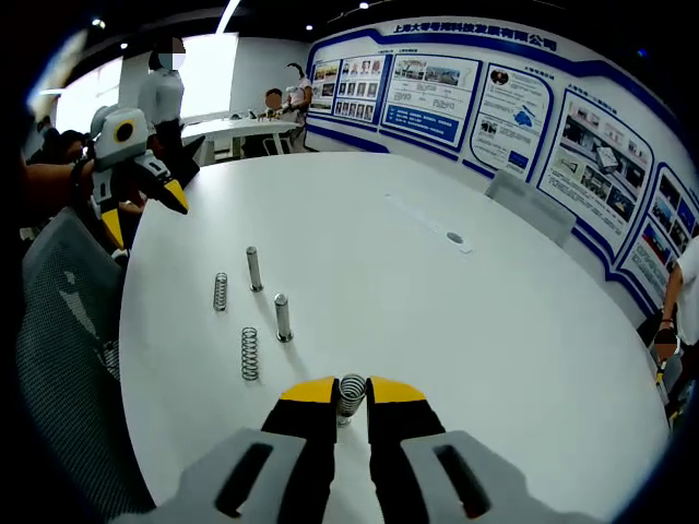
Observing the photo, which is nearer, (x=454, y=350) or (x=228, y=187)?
(x=454, y=350)

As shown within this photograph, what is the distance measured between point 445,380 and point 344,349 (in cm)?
11.1

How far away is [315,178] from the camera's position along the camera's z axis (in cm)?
59.4

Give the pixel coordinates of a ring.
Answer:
(350, 391)

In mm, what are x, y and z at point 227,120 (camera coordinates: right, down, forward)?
(-1753, -2068, 2349)

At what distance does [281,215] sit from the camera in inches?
15.96

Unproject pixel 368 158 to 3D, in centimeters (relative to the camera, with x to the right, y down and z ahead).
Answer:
(6.2, -46.6, 89.2)

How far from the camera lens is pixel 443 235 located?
0.454 meters

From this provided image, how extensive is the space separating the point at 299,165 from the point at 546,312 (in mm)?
772

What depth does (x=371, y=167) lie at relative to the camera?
2.553 feet

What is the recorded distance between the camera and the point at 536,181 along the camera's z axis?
137.2 centimetres

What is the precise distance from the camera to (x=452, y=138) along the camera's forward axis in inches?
73.62

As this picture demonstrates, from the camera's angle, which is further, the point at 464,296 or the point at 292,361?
the point at 464,296

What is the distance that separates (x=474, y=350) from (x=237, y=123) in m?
2.734

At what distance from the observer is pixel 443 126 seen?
1884 mm

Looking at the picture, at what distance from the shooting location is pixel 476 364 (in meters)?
0.225

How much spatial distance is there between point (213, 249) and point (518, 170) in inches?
85.45

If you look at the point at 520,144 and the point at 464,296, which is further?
the point at 520,144
